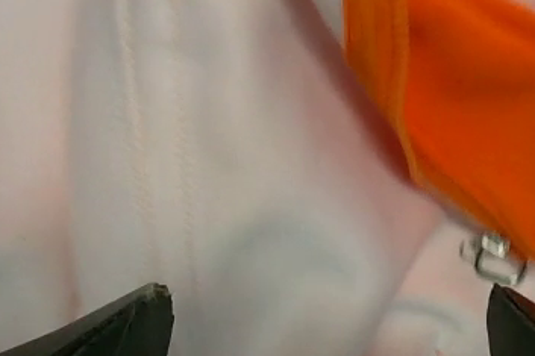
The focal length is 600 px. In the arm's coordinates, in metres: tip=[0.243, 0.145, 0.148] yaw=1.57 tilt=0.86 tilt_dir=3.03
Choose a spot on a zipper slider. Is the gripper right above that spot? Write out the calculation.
Zipper slider: pixel (485, 250)
Where the gripper would land: (311, 269)
Gap right in the picture ≈ 0.079 m
Gap up in the picture ≈ 0.005 m
Picture right, in the arm's axes = (cos(yaw), sin(yaw)) = (cos(1.57), sin(1.57)) = (0.001, 1.000)
Picture up, in the arm's axes = (-sin(yaw), cos(yaw)) = (-1.000, 0.001)
Move = gap right × picture right + gap up × picture up = 0.079 × (0.001, 1.000) + 0.005 × (-1.000, 0.001) = (-0.005, 0.079) m
Target = tip + move = (0.243, 0.145) + (-0.005, 0.079) = (0.238, 0.224) m
Distance to move = √((-0.005)² + 0.079²) = 0.079 m
Lined up (within 0.02 m)? 0.079 ≥ 0.02, so no
